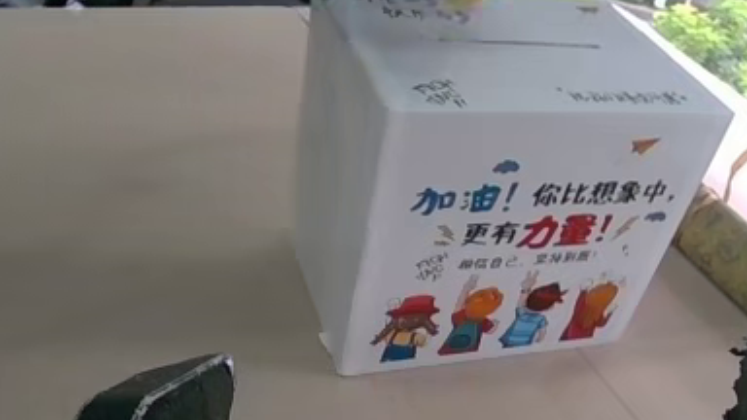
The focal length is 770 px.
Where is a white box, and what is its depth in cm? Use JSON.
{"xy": [504, 156], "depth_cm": 29.8}
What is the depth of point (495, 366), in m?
0.395
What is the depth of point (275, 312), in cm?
38.9
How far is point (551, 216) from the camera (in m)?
0.323
